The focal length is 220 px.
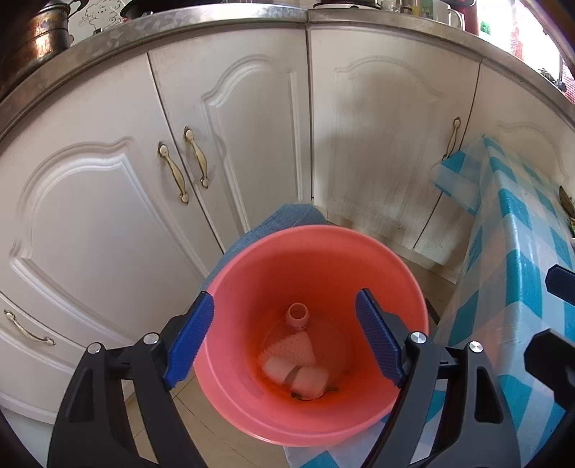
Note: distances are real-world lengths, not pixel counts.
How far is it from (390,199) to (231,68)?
55.1 centimetres

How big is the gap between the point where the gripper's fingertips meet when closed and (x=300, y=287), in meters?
0.192

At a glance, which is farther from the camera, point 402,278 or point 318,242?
point 318,242

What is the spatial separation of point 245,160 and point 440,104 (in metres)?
0.469

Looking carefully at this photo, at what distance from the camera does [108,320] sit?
312 millimetres

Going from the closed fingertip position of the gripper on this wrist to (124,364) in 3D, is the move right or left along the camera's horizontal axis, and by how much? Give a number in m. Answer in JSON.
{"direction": "left", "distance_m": 0.060}

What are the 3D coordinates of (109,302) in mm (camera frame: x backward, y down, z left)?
(-307, 127, 333)

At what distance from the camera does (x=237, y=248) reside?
0.271 metres

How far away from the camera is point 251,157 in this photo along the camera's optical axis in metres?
0.479

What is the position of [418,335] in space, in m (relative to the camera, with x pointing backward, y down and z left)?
(-0.068, 0.039, -0.053)

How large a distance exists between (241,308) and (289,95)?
1.607ft

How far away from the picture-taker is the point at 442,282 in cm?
66.7

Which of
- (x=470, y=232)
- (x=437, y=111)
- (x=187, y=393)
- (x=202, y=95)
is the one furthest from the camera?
(x=187, y=393)

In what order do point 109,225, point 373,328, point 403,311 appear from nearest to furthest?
point 373,328 < point 403,311 < point 109,225

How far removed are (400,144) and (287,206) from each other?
383 millimetres

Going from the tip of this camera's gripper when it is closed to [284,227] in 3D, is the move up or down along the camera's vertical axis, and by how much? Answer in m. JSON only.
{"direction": "up", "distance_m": 0.045}

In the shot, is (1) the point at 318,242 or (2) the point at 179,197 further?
(2) the point at 179,197

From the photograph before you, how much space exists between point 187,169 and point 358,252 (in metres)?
0.315

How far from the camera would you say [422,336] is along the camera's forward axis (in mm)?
67

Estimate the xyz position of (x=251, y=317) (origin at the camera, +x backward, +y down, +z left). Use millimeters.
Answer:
(-301, 119, 47)

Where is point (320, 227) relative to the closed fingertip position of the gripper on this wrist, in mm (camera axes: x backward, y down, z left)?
(-105, -43, -39)

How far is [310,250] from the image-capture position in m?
0.255

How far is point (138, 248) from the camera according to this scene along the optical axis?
33.3 centimetres

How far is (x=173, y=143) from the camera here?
0.305 meters

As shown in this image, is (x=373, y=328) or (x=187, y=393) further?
(x=187, y=393)

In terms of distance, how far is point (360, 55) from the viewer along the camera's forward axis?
1.193 feet

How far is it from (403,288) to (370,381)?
0.126 m
